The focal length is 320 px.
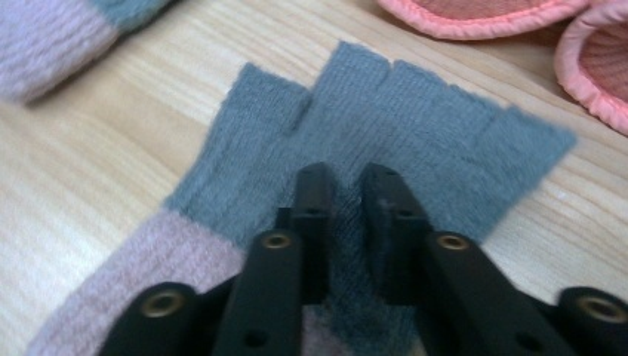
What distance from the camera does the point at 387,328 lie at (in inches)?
3.29

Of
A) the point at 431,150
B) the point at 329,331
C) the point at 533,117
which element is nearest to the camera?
the point at 329,331

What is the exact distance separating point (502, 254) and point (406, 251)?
5.7cm

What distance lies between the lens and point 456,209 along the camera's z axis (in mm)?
99

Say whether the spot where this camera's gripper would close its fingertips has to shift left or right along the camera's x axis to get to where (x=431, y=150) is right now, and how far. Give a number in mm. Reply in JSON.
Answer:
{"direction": "right", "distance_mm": 30}

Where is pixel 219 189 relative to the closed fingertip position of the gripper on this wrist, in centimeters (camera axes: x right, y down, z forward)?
(-4.3, -0.4, 0.5)

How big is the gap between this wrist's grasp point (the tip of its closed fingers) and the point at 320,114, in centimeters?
3.1

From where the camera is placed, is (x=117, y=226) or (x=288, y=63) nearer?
(x=117, y=226)

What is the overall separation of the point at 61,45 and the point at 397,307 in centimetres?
15.7

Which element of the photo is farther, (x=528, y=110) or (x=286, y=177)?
(x=528, y=110)

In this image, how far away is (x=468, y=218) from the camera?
0.323 ft

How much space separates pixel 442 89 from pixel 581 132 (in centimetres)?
6.2

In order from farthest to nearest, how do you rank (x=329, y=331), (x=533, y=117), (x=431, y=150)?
(x=533, y=117)
(x=431, y=150)
(x=329, y=331)

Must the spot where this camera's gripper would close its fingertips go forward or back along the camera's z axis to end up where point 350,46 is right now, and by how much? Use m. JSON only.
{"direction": "forward", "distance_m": 0.028}

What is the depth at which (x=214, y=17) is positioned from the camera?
0.153 meters

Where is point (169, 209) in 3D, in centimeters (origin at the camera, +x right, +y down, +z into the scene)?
(-5.1, 1.1, 11.5)

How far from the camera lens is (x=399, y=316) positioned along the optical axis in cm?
8.4

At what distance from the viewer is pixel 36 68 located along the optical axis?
0.124 meters

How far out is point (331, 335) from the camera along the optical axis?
0.277 feet

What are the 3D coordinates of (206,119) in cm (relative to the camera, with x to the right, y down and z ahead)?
(-4.3, -2.4, 13.1)

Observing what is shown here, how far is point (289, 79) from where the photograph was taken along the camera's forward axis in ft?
0.447

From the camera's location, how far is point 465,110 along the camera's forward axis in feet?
0.380

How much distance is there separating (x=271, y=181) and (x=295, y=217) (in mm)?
31

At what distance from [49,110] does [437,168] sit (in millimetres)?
155

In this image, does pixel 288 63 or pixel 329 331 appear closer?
pixel 329 331

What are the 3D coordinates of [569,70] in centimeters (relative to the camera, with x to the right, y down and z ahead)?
(9.9, -4.2, 12.3)

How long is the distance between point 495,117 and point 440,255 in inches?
2.92
